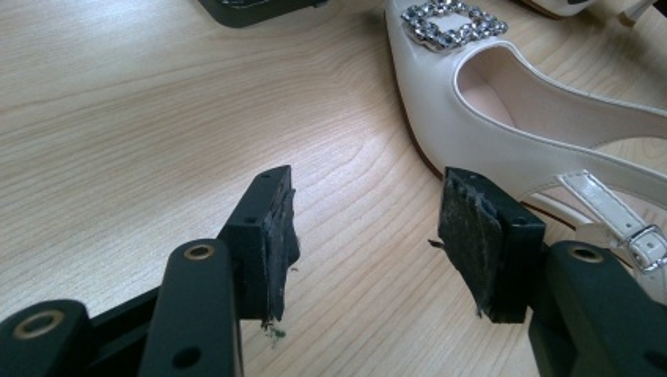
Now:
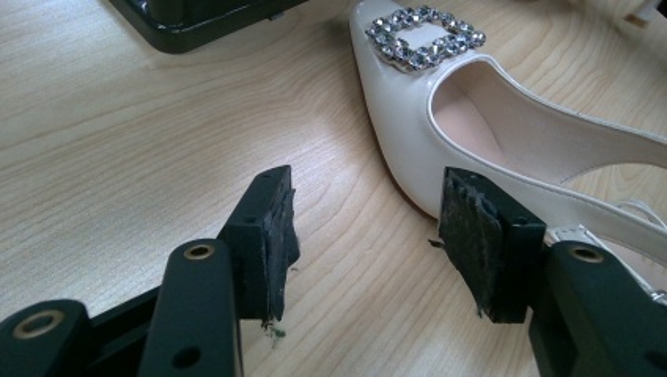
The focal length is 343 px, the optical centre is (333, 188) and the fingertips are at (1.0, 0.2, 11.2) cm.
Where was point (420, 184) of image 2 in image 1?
[444, 149]
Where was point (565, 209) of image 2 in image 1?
[571, 160]
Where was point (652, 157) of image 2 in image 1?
[656, 131]
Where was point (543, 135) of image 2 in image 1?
[557, 116]
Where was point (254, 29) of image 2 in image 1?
[300, 13]
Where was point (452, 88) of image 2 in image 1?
[475, 75]
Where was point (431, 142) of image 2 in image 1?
[455, 110]
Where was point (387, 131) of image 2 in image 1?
[415, 102]
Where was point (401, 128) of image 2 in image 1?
[428, 98]
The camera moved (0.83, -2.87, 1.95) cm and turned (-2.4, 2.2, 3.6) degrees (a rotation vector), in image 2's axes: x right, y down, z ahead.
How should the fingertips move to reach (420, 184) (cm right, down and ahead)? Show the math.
In image 1: (444, 149)
Lens distortion: small
Corrected for the turn = (444, 149) rotated by (2.4, -2.2, -3.6) degrees = (427, 128)
Shift in y = 128 - 184 = -56 px
Pixels from centre = 128 - 188 = -60 px
Depth = (focal length × move down - pixels from centre × move ahead) / shift = (343 × (-2.87) - (-60) × 1.95) / (-56) = (-984.41 - (-117)) / (-56) = -867.41 / (-56) = 15.5 cm
Right of the camera = (x - centre x) × depth / focal length = (420 - 333) × 15.5 / 343 = 3.9 cm
Down from the camera = (y - centre y) × depth / focal length = (184 - 188) × 15.5 / 343 = -0.2 cm
From the fingertips = (right, down, depth) - fingertips = (3.9, -0.2, 15.5) - (1.0, 0.2, 11.2) = (2.9, -0.4, 4.3) cm
Between the fingers? no
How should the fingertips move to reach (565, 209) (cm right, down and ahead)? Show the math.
In image 1: (571, 160)
Lens distortion: small
Corrected for the turn = (571, 160) rotated by (2.4, -2.2, -3.6) degrees = (551, 132)
Shift in y = 132 - 209 = -77 px
Pixels from centre = 132 - 188 = -56 px
Depth = (focal length × move down - pixels from centre × move ahead) / shift = (343 × (-2.87) - (-56) × 1.95) / (-77) = (-984.41 - (-109.2)) / (-77) = -875.21 / (-77) = 11.4 cm
Right of the camera = (x - centre x) × depth / focal length = (565 - 333) × 11.4 / 343 = 7.7 cm
Down from the camera = (y - centre y) × depth / focal length = (209 - 188) × 11.4 / 343 = 0.7 cm
From the fingertips = (right, down, depth) - fingertips = (7.7, 0.7, 11.4) - (1.0, 0.2, 11.2) = (6.7, 0.5, 0.2) cm
Between the fingers? no
